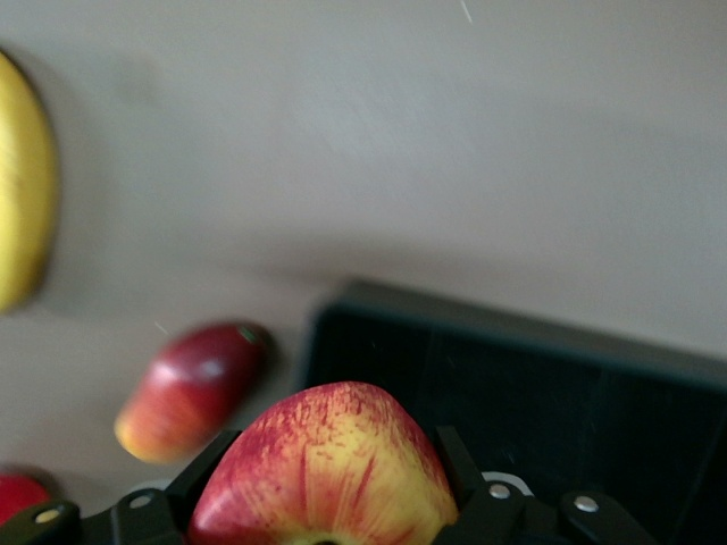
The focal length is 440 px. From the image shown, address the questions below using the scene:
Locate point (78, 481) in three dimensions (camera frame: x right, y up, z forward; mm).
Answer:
(-231, -164, 350)

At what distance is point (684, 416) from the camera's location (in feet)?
1.08

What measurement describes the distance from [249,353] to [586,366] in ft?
0.79

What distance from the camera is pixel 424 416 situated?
332mm

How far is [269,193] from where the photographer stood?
0.984 ft

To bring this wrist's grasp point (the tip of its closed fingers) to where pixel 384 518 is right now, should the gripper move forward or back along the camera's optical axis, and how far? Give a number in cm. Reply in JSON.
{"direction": "back", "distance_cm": 6.3}

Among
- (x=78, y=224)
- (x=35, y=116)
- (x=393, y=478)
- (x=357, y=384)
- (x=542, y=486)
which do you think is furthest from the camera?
(x=542, y=486)

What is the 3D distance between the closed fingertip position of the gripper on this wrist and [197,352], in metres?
0.15

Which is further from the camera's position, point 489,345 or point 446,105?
point 489,345

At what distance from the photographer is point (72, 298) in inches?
12.52

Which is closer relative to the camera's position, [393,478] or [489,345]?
[393,478]

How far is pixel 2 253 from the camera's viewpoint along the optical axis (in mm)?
280

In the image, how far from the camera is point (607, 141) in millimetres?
290

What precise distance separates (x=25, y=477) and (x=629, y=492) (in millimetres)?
468

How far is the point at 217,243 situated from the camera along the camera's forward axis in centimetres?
30.8

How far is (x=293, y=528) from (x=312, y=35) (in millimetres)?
277

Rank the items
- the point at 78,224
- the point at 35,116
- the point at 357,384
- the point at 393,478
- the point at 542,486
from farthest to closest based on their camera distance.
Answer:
the point at 542,486 > the point at 78,224 > the point at 35,116 > the point at 357,384 > the point at 393,478

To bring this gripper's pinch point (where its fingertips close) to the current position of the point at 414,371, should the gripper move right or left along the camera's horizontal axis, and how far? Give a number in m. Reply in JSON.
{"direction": "right", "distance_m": 0.045}

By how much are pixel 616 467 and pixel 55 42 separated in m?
0.50

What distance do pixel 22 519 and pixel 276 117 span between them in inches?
9.84

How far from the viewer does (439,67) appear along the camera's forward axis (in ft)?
0.92

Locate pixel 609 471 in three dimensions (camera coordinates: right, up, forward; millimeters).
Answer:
(189, -152, 340)

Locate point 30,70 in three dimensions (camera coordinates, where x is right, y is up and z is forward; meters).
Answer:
(-0.220, 0.135, 0.285)

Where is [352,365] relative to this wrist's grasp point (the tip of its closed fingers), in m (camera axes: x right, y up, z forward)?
(0.000, -0.002, 0.160)

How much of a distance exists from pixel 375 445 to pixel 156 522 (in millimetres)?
53

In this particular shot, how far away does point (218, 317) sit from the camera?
31.9cm

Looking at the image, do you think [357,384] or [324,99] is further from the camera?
[324,99]
